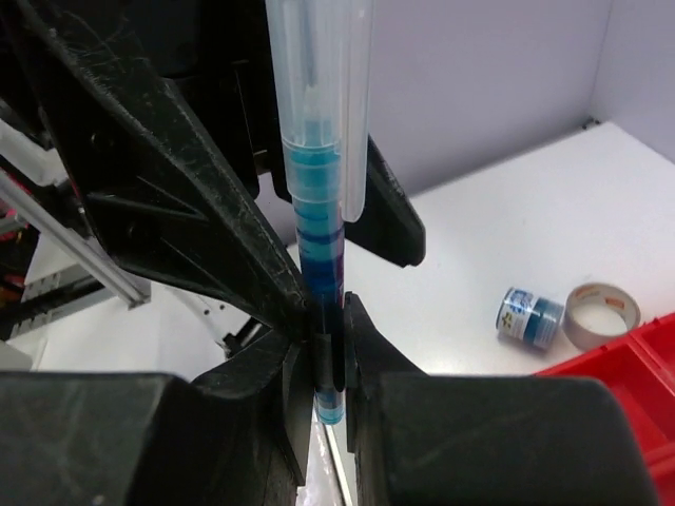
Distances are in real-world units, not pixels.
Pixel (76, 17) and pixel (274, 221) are 73.6 cm apart.
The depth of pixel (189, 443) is 4.2 cm.
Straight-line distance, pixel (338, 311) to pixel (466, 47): 72.2 cm.
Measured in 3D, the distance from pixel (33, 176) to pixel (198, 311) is 22.0 cm.
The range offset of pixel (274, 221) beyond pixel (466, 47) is 12.6 cm.
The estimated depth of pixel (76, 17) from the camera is 9.2 cm.
